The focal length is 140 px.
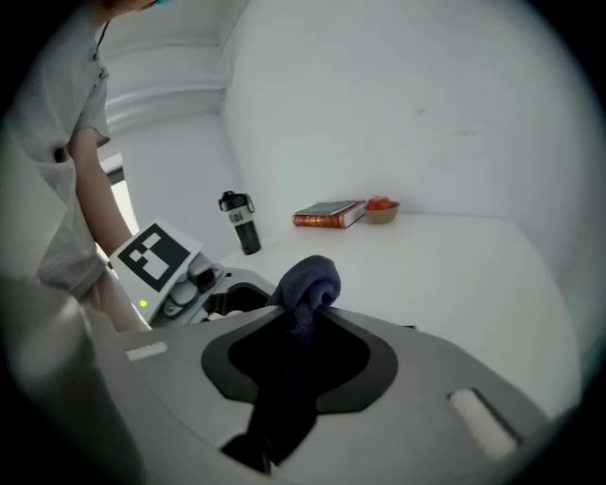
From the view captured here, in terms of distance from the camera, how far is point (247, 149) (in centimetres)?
103.0

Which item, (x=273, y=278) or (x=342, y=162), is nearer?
(x=273, y=278)

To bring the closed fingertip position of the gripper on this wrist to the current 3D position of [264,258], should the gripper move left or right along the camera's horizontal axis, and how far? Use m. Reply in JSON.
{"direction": "left", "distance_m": 0.113}

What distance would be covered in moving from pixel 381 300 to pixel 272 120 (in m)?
1.011

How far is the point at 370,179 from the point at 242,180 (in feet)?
4.114

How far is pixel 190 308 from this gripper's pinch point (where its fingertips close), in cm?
11.3

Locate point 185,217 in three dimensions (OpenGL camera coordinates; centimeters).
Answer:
(-115.4, 21.1, -114.7)

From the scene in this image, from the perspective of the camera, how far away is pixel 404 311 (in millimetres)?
152

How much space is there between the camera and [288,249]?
1.438 feet

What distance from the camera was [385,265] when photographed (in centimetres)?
24.5

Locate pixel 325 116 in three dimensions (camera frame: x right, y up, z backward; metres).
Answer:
(0.090, 0.518, -0.495)

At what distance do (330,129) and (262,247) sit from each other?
558 millimetres

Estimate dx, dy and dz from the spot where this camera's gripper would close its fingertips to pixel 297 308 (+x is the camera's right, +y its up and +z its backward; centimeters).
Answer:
(0.2, 0.1, 0.5)

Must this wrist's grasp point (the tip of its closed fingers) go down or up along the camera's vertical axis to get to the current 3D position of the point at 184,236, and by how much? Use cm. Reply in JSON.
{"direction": "up", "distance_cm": 5.6}

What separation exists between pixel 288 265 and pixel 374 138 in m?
0.511

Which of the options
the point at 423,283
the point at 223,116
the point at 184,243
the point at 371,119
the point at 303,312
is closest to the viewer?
the point at 303,312

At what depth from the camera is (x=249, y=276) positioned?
187 millimetres

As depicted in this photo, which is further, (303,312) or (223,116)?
(223,116)

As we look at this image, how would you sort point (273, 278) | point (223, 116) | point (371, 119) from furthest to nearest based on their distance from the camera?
point (223, 116)
point (371, 119)
point (273, 278)

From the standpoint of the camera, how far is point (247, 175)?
121.0 cm

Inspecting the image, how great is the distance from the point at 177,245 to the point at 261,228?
53.27 inches

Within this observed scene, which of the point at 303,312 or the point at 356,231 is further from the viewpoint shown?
the point at 356,231

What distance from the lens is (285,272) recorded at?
323mm

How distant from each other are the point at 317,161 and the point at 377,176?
0.971ft

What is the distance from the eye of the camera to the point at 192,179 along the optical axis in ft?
3.745

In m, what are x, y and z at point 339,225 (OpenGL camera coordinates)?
(0.119, 0.045, -0.472)

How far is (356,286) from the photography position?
8.77 inches
